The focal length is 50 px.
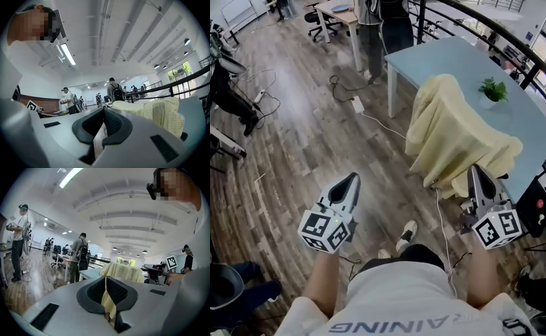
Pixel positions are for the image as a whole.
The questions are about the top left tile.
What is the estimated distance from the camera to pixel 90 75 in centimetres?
348.1

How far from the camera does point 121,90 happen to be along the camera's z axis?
1453mm

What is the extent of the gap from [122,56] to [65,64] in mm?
3631

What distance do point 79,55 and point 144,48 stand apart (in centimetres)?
488.7

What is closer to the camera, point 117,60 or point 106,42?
point 106,42

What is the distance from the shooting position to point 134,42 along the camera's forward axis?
2.446 metres

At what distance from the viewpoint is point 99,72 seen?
12.072ft

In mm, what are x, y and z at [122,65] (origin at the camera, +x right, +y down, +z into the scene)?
(1694, -1624, 4219)

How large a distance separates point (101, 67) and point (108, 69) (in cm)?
56.7

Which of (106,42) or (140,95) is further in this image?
(140,95)

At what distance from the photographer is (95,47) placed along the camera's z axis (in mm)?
2281

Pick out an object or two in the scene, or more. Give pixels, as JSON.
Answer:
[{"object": "garment", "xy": [157, 113]}]

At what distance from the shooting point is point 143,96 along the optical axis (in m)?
3.820

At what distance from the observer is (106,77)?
366.8cm

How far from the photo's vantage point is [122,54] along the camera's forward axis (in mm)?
3474

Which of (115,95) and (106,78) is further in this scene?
(106,78)

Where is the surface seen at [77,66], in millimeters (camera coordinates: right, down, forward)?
(-1788, -1144, 2976)

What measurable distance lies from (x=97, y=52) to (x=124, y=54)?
7.523 feet
